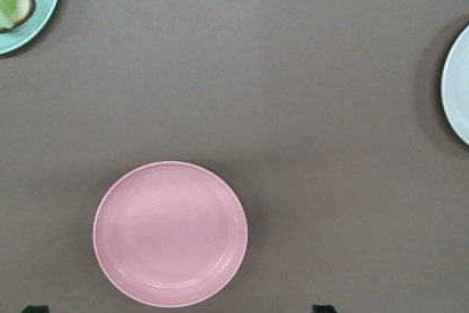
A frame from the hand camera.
1. Checking: how far is the pink plate from my camera right now? Report lengths in centimeters. Digits only.
59.0
2. is the pink plate over 49cm wide
Nope.
